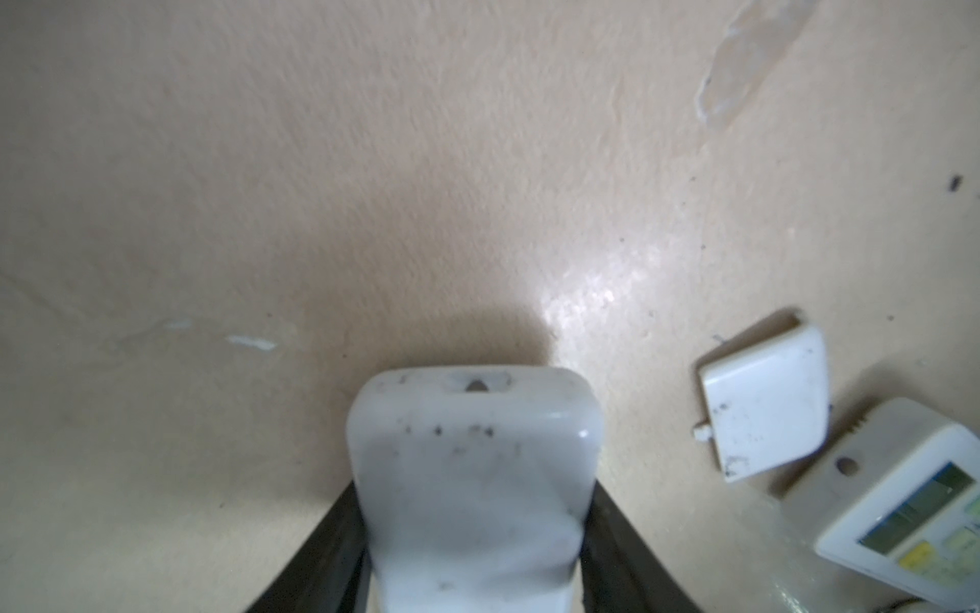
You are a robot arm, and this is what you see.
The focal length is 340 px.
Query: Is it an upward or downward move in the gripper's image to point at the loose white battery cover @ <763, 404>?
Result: Go up to aim at the loose white battery cover.
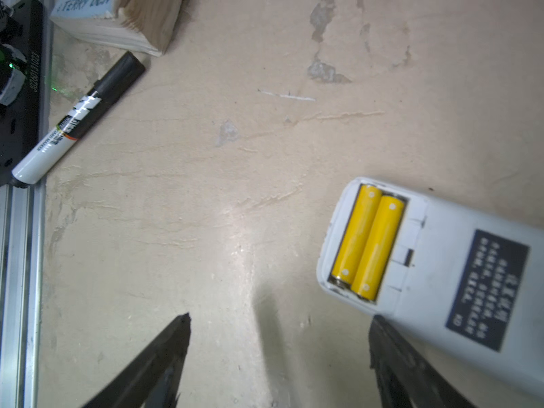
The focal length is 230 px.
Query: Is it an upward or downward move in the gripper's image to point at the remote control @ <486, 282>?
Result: Go up to aim at the remote control @ <486, 282>.
